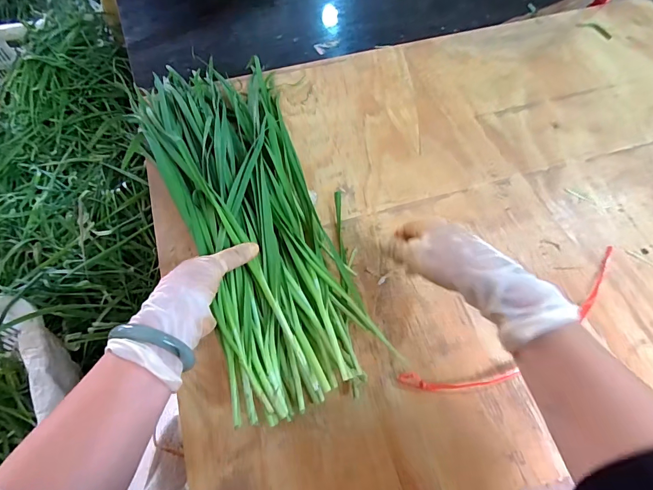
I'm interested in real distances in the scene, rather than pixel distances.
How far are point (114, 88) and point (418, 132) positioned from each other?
0.699 meters

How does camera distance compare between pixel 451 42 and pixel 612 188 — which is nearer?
pixel 612 188

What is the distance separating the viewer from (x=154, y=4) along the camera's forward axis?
70.5cm

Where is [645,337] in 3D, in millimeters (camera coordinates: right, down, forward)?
(333, 98, 433)

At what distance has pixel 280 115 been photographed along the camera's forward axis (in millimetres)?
540

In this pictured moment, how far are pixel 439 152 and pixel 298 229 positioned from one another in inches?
9.65

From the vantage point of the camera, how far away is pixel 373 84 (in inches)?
23.31

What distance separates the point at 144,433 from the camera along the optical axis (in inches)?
9.95

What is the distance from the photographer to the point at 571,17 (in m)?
0.722

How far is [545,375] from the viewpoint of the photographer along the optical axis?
271 mm

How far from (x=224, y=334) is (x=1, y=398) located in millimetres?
538

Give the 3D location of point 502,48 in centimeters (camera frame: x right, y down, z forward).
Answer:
(28.7, -32.8, 65.6)

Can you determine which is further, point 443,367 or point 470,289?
point 443,367

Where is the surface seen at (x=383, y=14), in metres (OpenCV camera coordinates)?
(0.105, -0.444, 0.732)

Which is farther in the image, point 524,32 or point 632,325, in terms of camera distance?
point 524,32

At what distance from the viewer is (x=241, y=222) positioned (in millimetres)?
394

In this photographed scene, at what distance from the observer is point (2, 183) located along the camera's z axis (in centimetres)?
73.4

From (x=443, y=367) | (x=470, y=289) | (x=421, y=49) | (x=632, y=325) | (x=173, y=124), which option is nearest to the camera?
(x=470, y=289)

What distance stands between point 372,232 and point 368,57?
1.095 ft

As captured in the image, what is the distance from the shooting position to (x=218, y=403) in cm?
35.9

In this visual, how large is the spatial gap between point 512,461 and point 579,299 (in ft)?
0.652

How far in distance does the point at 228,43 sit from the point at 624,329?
699 mm

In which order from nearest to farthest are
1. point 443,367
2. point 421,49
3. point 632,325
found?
1. point 443,367
2. point 632,325
3. point 421,49
